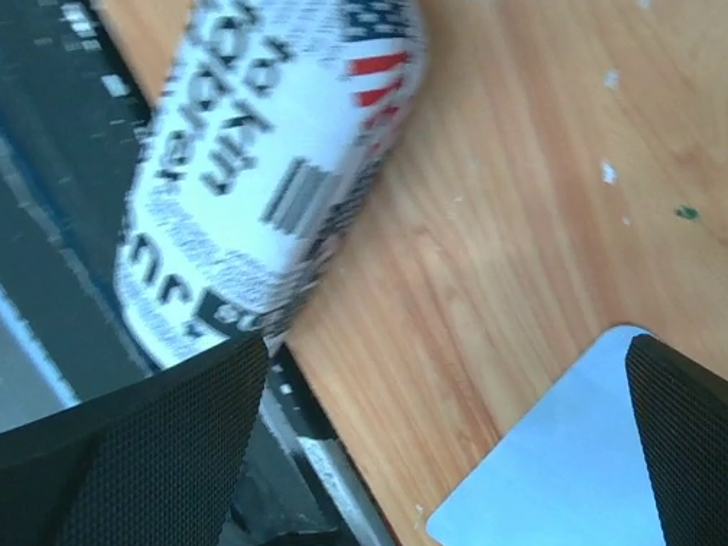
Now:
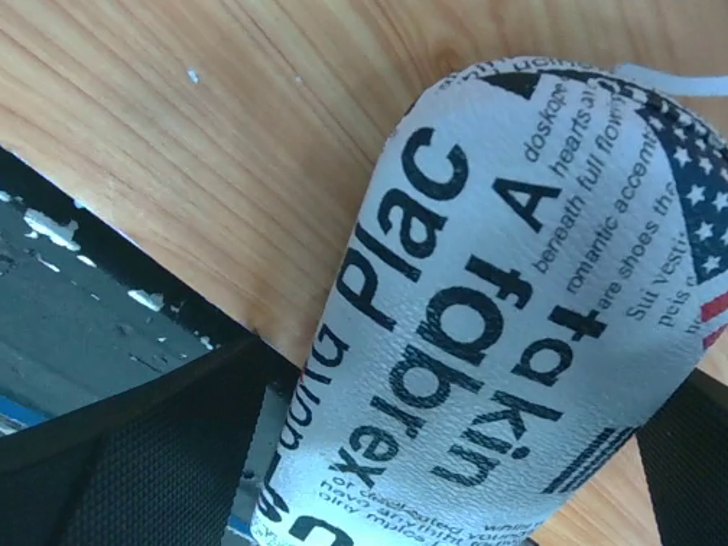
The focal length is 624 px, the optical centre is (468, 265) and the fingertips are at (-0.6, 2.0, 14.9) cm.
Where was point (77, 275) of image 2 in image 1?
[79, 55]
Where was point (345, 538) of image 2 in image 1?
[154, 258]
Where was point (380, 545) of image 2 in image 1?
[172, 266]
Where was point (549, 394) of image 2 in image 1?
[264, 107]
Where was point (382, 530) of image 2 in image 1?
[173, 248]
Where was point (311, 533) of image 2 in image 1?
[139, 255]
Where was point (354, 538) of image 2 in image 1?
[159, 258]
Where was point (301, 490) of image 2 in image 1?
[138, 203]
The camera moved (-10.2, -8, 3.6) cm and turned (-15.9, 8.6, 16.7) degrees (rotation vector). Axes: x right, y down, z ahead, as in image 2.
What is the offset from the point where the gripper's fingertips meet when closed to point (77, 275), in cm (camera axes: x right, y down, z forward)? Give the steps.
In image 1: (79, 55)
Lens distortion: small
Without the rotation = (79, 55) rotated by (15.9, -8.6, -16.7) degrees = (-217, -27)
Shift in y = -27 - 275 = -302 px
Pixels from centre = -27 - 265 = -292 px
Depth = (focal length · move down - pixels from centre · move ahead) / shift = (624 · (-8) - (-292) · 3.6) / (-302) = (-4992 - (-1051.2)) / (-302) = -3940.8 / (-302) = 13.0 cm
Right of the camera = (x - centre x) · depth / focal length = (77 - 468) · 13.0 / 624 = -8.1 cm
Down from the camera = (y - centre y) · depth / focal length = (275 - 265) · 13.0 / 624 = 0.2 cm
From the fingertips = (right, down, depth) - fingertips = (-8.1, 0.2, 13.0) - (-0.6, 2.0, 14.9) = (-7.5, -1.8, -1.9) cm
Would the fingertips close on that exact spot? no
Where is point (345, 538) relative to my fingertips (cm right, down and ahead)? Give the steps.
In image 1: (154, 258)
Lens distortion: small
Without the rotation = (154, 258) rotated by (15.9, -8.6, -16.7) degrees = (4, 192)
Shift in y = 192 - 538 = -346 px
Pixels from centre = 192 - 265 = -73 px
Depth = (focal length · move down - pixels from centre · move ahead) / shift = (624 · (-8) - (-73) · 3.6) / (-346) = (-4992 - (-262.8)) / (-346) = -4729.2 / (-346) = 13.7 cm
Right of the camera = (x - centre x) · depth / focal length = (345 - 468) · 13.7 / 624 = -2.7 cm
Down from the camera = (y - centre y) · depth / focal length = (538 - 265) · 13.7 / 624 = 6.0 cm
From the fingertips = (right, down, depth) - fingertips = (-2.7, 6.0, 13.7) - (-0.6, 2.0, 14.9) = (-2.1, 4.0, -1.2) cm
Would the fingertips close on that exact spot? maybe
